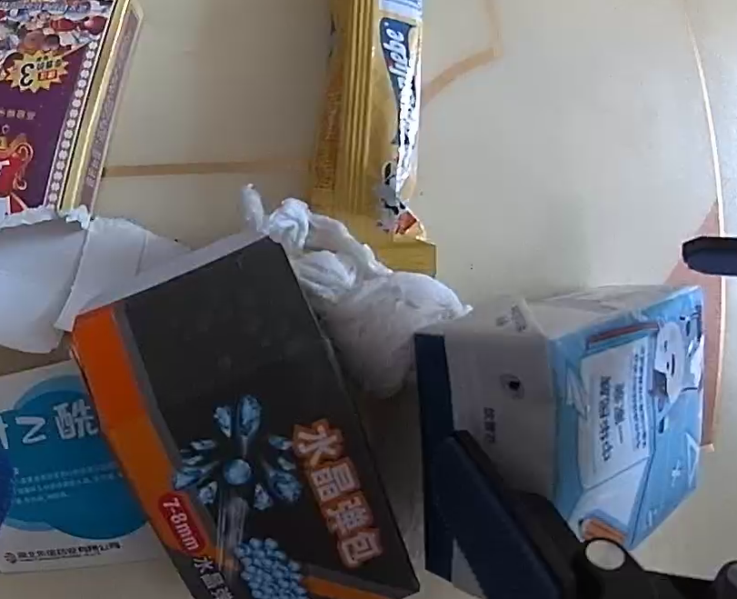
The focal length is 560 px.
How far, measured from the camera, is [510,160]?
17.5 cm

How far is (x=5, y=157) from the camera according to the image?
12.4 centimetres

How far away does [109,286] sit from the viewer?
14.9 cm

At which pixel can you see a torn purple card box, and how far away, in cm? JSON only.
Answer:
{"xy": [19, 117], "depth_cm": 12.4}

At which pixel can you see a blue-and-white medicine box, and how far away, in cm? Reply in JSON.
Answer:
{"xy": [37, 472], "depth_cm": 12.6}

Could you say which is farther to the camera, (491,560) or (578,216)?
(578,216)

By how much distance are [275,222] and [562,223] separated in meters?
0.10

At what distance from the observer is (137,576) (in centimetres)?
15.6

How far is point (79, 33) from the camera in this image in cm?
12.7

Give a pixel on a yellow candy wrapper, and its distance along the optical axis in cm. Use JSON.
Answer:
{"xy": [378, 90], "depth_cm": 14.0}

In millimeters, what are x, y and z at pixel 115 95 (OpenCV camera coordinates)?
(-71, -60, 144)

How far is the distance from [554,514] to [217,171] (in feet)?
0.42

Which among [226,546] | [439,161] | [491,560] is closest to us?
[491,560]

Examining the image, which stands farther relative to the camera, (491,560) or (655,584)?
(491,560)

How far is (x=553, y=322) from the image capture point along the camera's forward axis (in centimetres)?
11.1

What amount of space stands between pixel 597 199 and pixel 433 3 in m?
0.09

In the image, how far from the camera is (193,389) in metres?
0.11

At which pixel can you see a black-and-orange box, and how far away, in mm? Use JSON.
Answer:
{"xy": [255, 435], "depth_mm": 112}

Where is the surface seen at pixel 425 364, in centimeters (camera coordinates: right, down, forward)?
(1.3, 1.5, 12.7)

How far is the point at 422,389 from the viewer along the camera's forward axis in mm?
129

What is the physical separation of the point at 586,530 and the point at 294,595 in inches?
2.70
